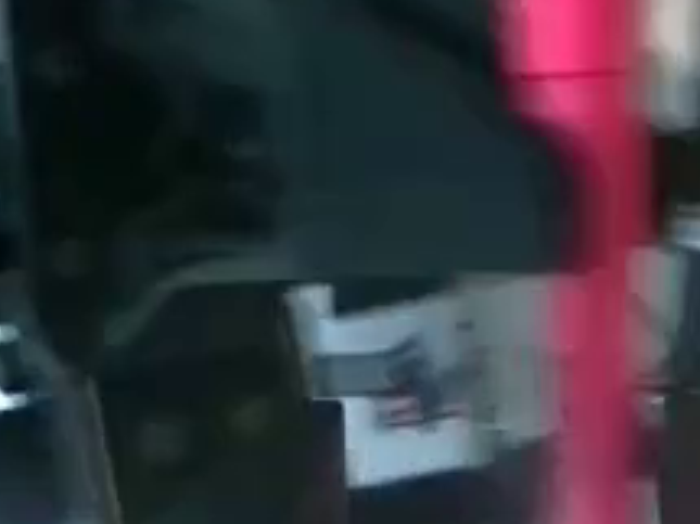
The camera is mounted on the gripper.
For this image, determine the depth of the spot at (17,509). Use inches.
About 7.3 inches
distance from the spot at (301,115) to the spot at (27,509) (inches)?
About 4.1 inches
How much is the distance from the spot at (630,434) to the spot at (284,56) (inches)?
About 2.2 inches
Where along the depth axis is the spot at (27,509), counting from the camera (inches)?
About 7.3 inches
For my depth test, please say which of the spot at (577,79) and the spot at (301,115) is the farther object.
The spot at (301,115)
